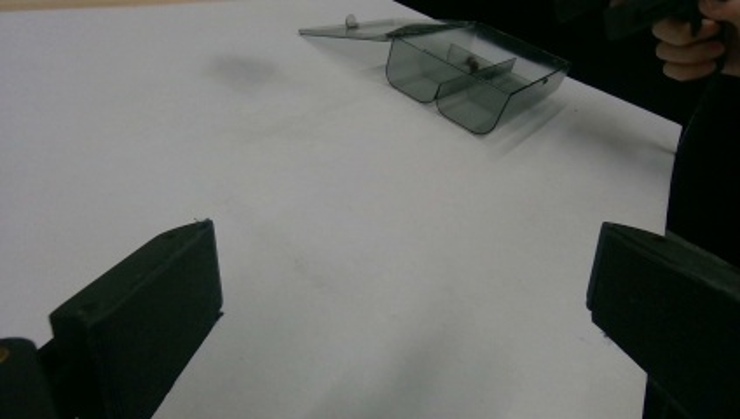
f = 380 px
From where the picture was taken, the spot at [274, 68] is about thirteen inches away.
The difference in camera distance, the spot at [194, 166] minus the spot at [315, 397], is three inches.
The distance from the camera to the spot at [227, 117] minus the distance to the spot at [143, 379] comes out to eight inches.
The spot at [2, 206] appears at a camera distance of seven inches.
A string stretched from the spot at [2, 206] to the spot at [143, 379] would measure seven inches.
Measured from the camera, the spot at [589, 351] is seven inches away.
